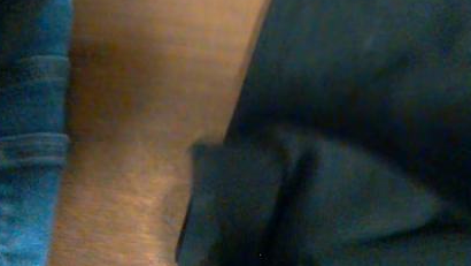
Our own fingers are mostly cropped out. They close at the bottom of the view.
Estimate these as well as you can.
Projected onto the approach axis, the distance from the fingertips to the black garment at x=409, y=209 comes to 72 millimetres.
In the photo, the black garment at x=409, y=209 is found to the right of the gripper.
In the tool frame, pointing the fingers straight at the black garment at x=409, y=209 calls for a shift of 72 millimetres to the right and 40 millimetres down.
